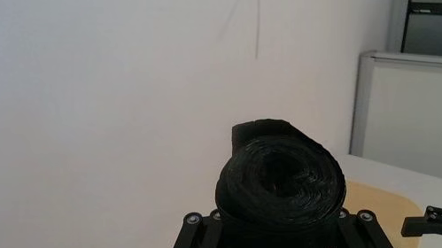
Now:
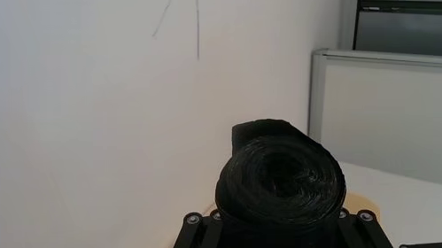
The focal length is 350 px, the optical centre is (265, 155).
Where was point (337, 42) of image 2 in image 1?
[385, 45]
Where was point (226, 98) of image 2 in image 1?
[278, 97]
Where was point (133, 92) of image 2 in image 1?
[199, 89]
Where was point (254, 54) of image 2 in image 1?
[306, 55]
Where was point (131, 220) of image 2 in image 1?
[190, 205]
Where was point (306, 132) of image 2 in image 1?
[350, 133]
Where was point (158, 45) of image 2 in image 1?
[222, 46]
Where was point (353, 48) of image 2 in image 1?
[401, 50]
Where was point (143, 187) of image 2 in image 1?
[202, 175]
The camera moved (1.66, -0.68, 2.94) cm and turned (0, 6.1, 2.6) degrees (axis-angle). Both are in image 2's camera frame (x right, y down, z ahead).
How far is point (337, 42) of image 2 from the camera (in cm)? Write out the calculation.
Match in image 1: (385, 45)
Lens distortion: small
Without the rotation = (385, 45) rotated by (0, -6.1, -2.6) degrees = (340, 44)
Shift in x = 340 - 337 = 3 px, too small to triangulate
Depth by eye ≈ 107.4 cm
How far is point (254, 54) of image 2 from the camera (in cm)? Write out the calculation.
Match in image 1: (306, 55)
Lens distortion: small
Without the rotation = (306, 55) rotated by (0, -6.1, -2.6) degrees = (264, 55)
Shift in x = 264 - 254 = 10 px
Pixels from centre = 264 - 265 = -1 px
Depth = (focal length × move right - pixels from centre × move ahead) / shift = (350 × 1.66 - (-1) × 2.94) / 10 = (581 - (-2.94)) / 10 = 583.94 / 10 = 58.4 cm
